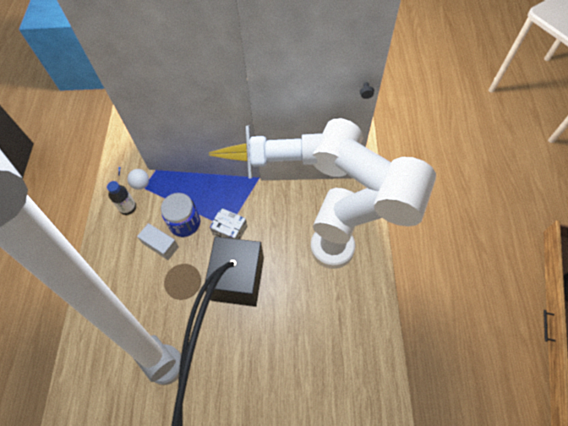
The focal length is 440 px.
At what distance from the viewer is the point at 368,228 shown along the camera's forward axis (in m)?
1.11

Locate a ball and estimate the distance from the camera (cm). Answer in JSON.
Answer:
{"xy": [138, 179], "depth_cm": 113.5}

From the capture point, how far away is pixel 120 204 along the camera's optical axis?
109.0 cm

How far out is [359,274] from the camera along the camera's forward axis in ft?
3.46

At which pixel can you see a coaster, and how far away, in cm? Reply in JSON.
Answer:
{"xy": [182, 281], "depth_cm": 105.1}

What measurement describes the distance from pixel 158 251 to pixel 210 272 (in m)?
0.18

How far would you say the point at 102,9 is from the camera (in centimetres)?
74.6

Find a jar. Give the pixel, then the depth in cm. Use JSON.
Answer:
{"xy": [180, 215], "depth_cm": 103.2}

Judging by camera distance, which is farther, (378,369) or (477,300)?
(477,300)

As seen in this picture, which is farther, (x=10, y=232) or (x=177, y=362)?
(x=177, y=362)

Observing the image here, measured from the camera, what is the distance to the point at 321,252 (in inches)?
41.18

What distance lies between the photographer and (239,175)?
1.19 m

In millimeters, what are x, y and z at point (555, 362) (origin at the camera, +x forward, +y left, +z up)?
(1619, -962, -531)

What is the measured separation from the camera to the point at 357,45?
78.3 cm

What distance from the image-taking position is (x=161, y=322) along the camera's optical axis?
1010 mm

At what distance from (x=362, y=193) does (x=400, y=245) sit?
1.16m

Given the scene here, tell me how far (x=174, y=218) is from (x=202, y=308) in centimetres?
29.4

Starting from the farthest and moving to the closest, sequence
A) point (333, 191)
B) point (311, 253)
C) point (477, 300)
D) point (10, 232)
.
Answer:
point (477, 300), point (311, 253), point (333, 191), point (10, 232)

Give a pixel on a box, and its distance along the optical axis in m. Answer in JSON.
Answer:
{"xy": [158, 242], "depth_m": 1.055}

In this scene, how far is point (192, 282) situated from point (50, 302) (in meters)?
1.12

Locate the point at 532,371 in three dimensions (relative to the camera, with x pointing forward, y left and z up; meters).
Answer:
(1.669, -0.909, -0.583)
